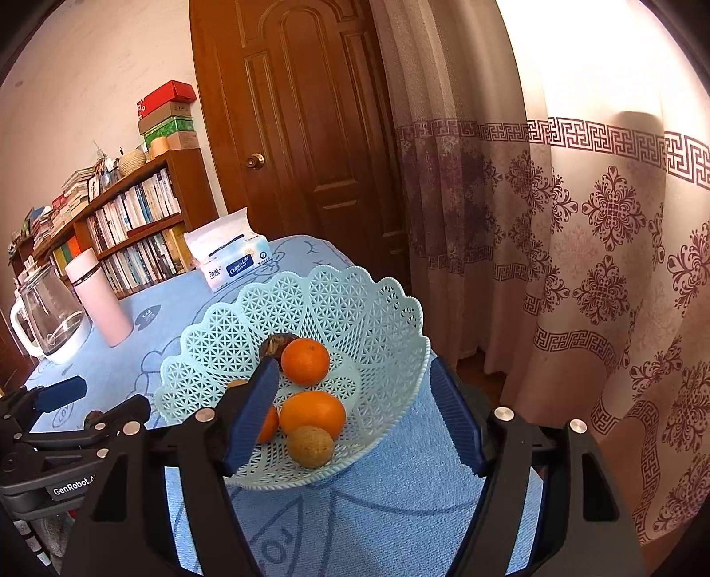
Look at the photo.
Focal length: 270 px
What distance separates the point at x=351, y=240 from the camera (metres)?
The point at x=351, y=240 sits about 1.195 meters away.

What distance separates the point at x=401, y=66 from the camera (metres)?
The point at x=401, y=66 sits about 0.585 meters away.

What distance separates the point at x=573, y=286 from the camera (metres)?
The point at x=573, y=286 sits about 0.372 meters away.

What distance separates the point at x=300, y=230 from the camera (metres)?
The point at x=300, y=230 sits about 1.165 meters away.

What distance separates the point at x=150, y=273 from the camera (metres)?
The point at x=150, y=273 sits about 1.072 meters away.

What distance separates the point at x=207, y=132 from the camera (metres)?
The point at x=207, y=132 sits about 0.933 meters away.

